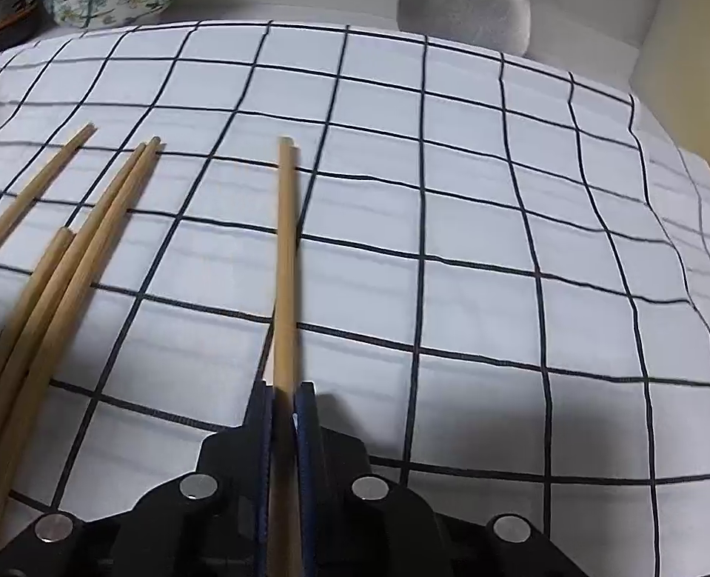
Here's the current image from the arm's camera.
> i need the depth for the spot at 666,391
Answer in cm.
The spot at 666,391 sits about 14 centimeters away.
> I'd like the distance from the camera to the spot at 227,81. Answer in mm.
The camera is 223 millimeters from the spot at 227,81.
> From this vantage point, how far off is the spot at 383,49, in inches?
9 inches, roughly.
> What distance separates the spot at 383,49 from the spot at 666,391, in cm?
roughly 22 centimeters
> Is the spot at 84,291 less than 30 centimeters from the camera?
Yes
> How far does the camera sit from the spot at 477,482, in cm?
Close to 12 centimeters.
